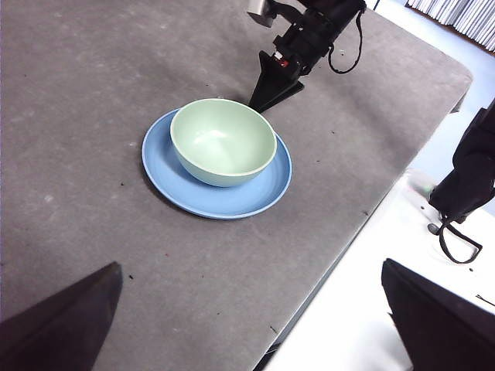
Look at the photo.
Is the green bowl seen at x=224, y=142 too wide for a 6 cm grip? Write 1 for yes and 0 for no.
=> 1
The green bowl seen at x=224, y=142 stays where it is. Does the blue plate seen at x=205, y=200 need to move up or down in the image to get there?
=> up
